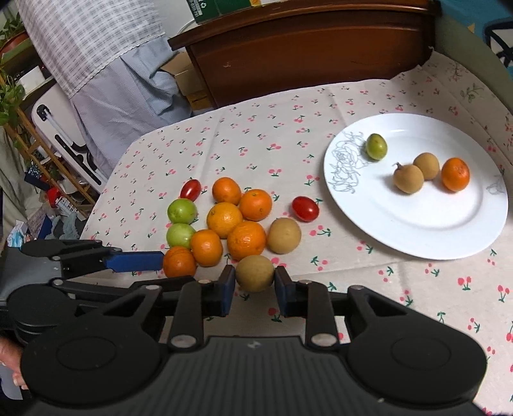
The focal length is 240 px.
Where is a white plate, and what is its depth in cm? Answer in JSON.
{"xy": [435, 223], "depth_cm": 15.9}
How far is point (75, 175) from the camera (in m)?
0.73
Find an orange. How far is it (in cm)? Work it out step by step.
Position in the image: (246, 240)
Edge pixels: (227, 244), (265, 234)
Apparent size = √((265 - 227)² + (244 - 234)²) = 39 px
True size ≈ 3.2 cm
Distance = focal length × true size / apparent size = 240 × 3.2 / 39 = 19.7 cm
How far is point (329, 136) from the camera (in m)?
0.27
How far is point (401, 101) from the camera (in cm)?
27.8
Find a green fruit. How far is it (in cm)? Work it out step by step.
Position in the image: (182, 211)
Edge pixels: (167, 211), (197, 211)
Apparent size = 197 - 167 = 30 px
True size ≈ 3.1 cm
Distance = focal length × true size / apparent size = 240 × 3.1 / 30 = 24.8 cm
